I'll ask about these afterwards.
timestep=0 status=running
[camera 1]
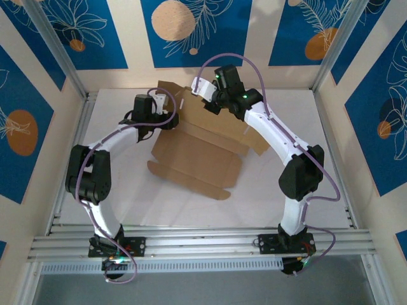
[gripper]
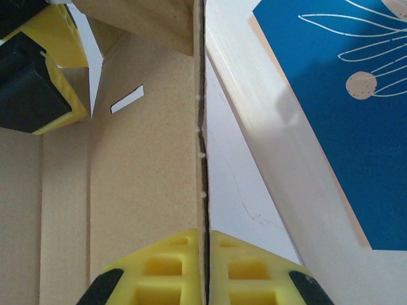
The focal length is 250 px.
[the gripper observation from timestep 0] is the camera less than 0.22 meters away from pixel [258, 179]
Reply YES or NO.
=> NO
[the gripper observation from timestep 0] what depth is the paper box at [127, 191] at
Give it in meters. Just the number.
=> 0.161
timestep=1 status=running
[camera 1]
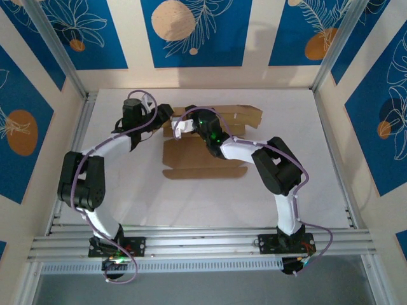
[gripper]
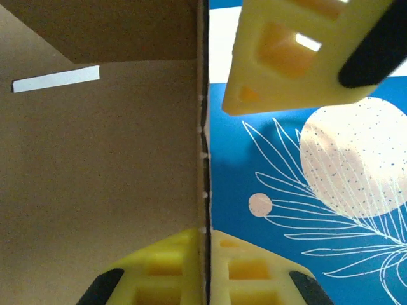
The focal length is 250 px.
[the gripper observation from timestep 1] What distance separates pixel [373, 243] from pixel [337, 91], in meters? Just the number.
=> 0.393
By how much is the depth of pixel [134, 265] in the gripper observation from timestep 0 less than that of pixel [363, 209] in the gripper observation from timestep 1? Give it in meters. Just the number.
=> 0.283
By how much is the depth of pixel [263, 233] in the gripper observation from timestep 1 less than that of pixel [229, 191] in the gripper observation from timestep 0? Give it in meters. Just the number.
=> 0.057
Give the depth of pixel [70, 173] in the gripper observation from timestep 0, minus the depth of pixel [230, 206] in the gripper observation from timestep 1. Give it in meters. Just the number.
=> -0.184
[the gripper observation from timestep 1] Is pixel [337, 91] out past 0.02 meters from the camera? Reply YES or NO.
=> YES
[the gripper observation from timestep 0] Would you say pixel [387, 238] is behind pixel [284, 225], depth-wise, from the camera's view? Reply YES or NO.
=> NO
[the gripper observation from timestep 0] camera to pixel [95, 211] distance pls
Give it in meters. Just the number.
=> 0.184
